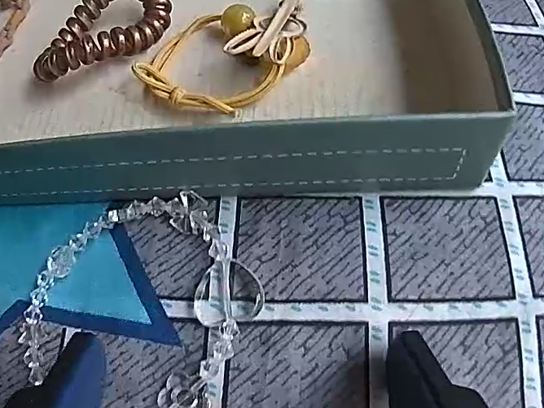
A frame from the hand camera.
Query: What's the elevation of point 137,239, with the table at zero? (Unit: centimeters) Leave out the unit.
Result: 0.0
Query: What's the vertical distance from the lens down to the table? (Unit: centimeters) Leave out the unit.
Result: 12.9
